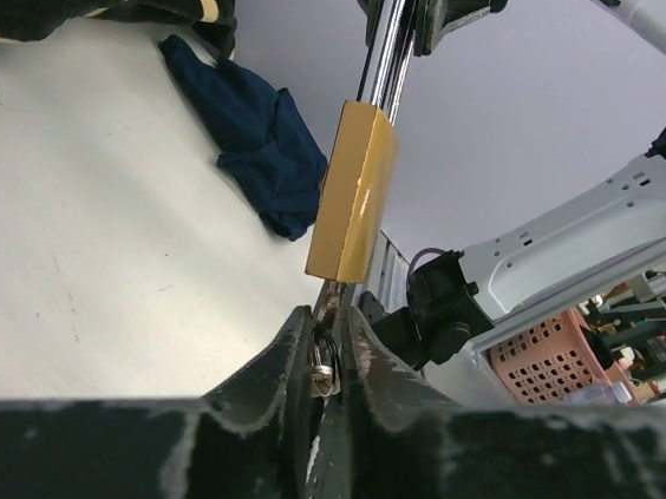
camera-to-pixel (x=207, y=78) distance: 56.3 centimeters
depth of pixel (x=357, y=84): 69.9 centimeters
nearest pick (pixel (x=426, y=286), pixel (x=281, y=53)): pixel (x=426, y=286)
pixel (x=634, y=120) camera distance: 62.8 centimeters
